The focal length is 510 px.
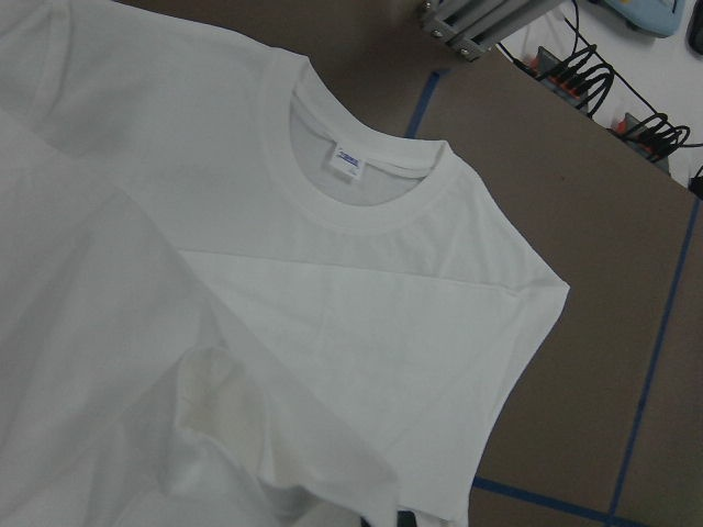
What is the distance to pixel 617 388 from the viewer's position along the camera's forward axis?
22.37 inches

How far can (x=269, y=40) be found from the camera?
0.41 m

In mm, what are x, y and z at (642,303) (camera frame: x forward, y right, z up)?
(587, 334, -43)

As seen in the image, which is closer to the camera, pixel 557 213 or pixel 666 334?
pixel 557 213

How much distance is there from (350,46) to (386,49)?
0.113 ft

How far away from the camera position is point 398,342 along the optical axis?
1.483 ft

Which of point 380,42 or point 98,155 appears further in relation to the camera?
point 380,42

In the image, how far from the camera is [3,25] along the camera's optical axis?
336 mm

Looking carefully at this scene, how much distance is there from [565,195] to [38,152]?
0.48m

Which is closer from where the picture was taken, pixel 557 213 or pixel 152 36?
pixel 152 36

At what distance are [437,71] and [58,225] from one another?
13.60 inches

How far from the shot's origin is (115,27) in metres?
0.36

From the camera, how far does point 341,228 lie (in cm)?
43.4

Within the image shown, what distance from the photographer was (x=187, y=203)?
0.38 m

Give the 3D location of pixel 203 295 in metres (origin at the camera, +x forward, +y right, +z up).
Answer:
(0.375, -0.109, -0.022)

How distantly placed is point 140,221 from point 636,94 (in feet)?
2.22

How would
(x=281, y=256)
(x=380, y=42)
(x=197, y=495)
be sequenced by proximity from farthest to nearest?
(x=380, y=42)
(x=281, y=256)
(x=197, y=495)

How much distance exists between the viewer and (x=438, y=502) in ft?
1.52

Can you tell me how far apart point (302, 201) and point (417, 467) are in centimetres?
25.6

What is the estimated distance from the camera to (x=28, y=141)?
340 millimetres

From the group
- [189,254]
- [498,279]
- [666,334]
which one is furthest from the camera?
[666,334]

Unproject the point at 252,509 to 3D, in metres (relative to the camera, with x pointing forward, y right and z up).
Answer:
(0.245, -0.048, -0.117)

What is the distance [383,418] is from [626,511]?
0.34 m
